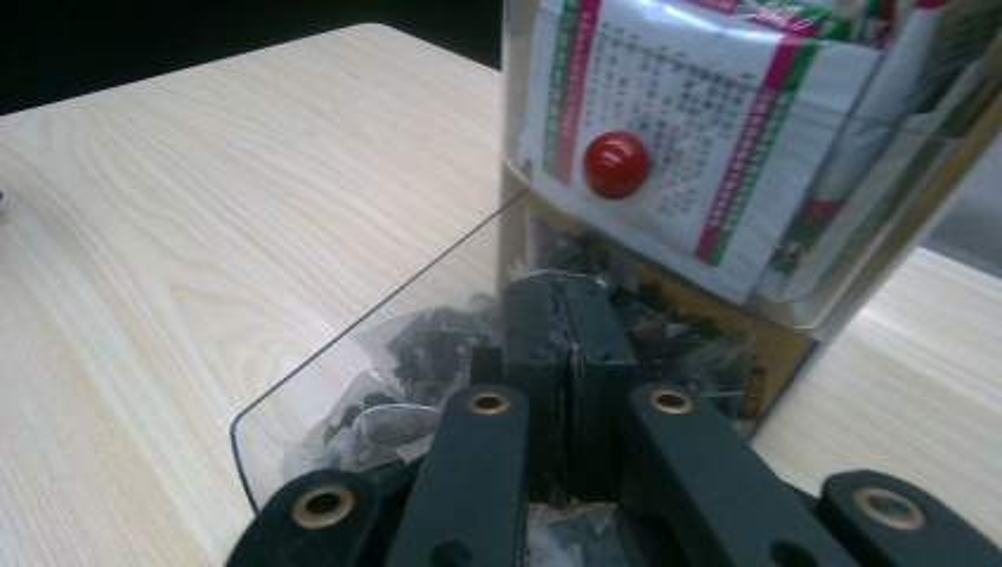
What distance separates the tea bags at (x=412, y=348) from the camera, in m? Number only.
0.187

To pick up the red knob at (x=615, y=164), how wide is it across, in m? Number only.
0.017

I want to know how far the red knob at (x=615, y=164) is from the camera. Answer in m. Number only.
0.127

If you stretched a string from the tea bags at (x=412, y=348) straight to the red knob at (x=615, y=164), how long would it be, in m? Number only.
0.100

